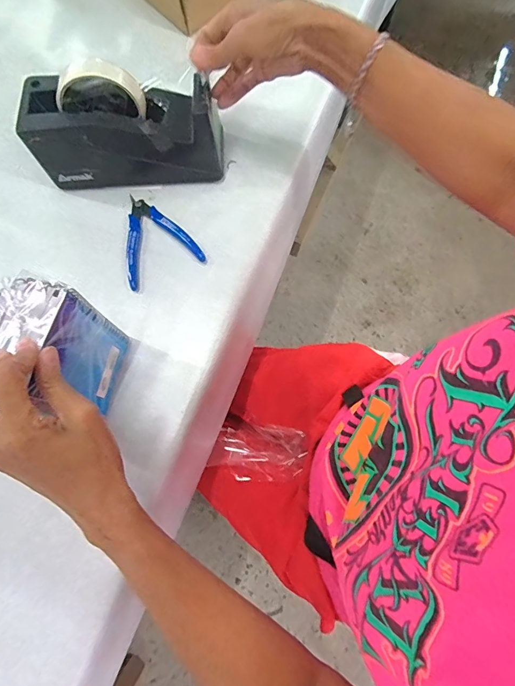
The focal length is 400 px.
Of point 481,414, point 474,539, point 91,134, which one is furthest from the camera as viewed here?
point 91,134

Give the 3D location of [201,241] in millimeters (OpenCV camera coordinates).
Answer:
(-64, -115, 446)

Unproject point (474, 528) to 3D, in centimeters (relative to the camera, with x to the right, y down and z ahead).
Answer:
(10.7, 9.2, 19.9)

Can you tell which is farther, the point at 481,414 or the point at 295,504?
the point at 295,504

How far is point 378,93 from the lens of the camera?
0.344 meters

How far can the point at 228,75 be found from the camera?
411 mm

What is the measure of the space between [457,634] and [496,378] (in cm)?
13.1

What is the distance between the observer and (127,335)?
1.373 feet

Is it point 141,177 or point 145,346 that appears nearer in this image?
point 145,346

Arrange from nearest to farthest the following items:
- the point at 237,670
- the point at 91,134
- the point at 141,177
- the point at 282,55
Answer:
the point at 237,670 → the point at 282,55 → the point at 91,134 → the point at 141,177

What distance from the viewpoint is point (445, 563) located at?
0.652ft

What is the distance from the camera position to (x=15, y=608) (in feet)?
1.146

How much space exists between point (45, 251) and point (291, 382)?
1.144ft

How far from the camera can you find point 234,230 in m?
0.452

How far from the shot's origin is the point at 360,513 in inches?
11.25

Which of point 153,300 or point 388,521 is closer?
point 388,521

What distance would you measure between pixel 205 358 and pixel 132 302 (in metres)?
0.103

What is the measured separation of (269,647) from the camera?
0.299 metres

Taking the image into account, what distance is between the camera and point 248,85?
405 mm

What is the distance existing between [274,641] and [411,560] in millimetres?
156

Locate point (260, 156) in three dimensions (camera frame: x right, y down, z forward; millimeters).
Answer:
(4, -226, 480)

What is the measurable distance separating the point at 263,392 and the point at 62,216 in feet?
1.116

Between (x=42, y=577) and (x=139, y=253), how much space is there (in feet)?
1.090
